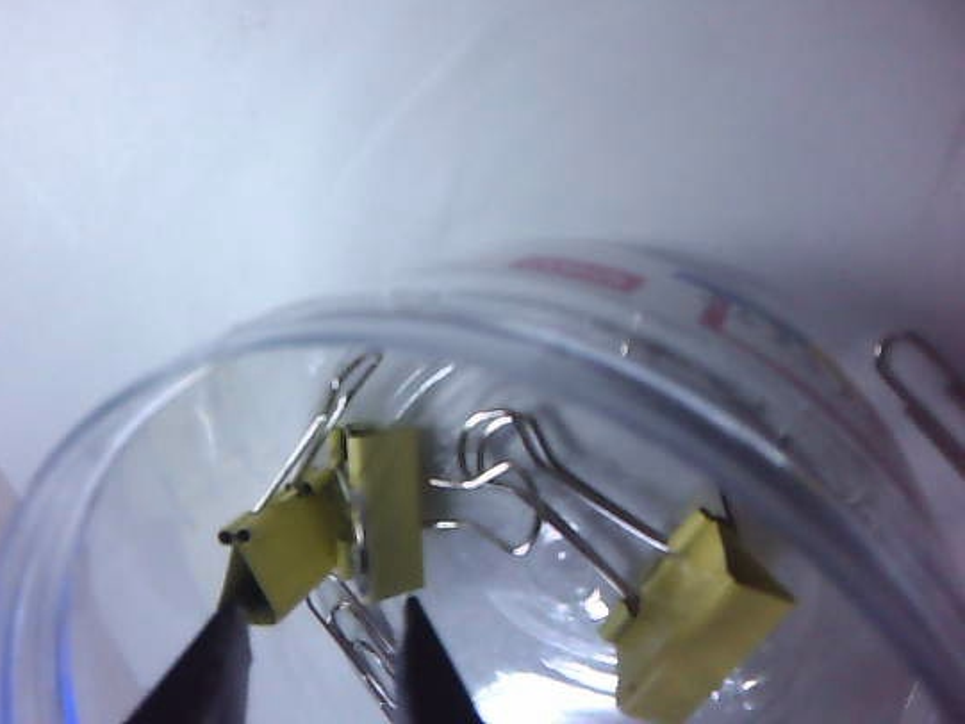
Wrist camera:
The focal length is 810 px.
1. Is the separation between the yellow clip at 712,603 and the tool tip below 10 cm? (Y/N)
Y
